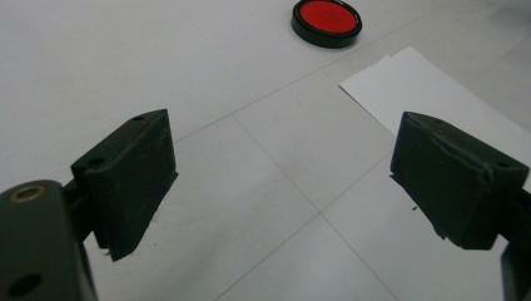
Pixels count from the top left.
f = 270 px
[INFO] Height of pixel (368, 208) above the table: 0.0in.
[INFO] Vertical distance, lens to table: 6.0in.
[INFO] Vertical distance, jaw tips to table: 2.6in.
